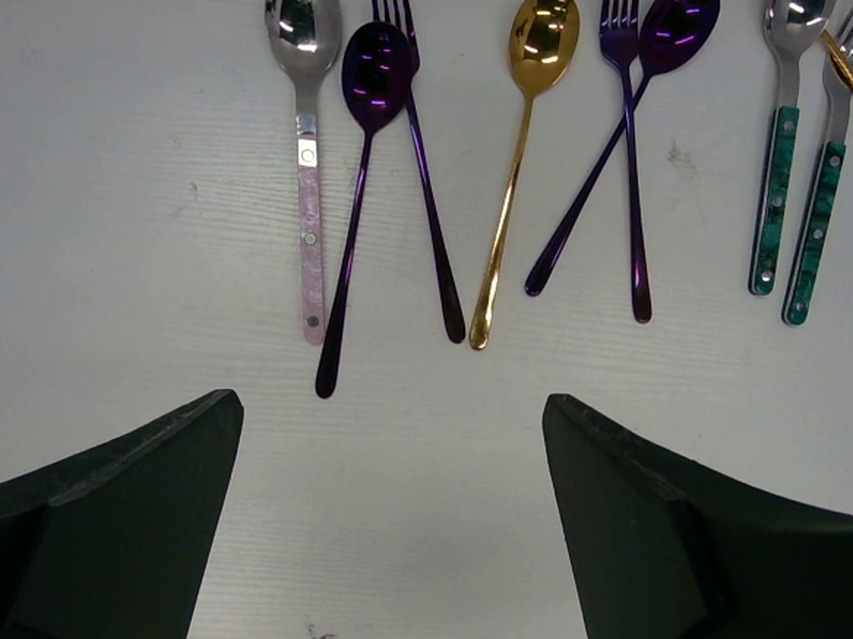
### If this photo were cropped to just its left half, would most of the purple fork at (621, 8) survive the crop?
no

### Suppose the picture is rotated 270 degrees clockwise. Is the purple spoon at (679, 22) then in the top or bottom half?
top

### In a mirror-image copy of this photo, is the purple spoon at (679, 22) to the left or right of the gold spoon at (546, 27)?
left

